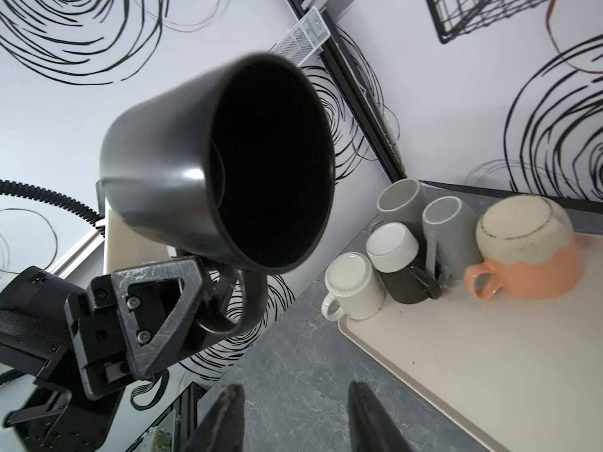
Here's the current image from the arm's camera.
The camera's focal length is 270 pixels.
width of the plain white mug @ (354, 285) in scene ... 10 cm.
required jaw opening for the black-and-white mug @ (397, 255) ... 8 cm.
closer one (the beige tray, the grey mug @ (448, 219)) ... The beige tray.
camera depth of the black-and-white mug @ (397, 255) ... 40 cm.
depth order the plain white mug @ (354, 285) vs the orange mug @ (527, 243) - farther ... The plain white mug.
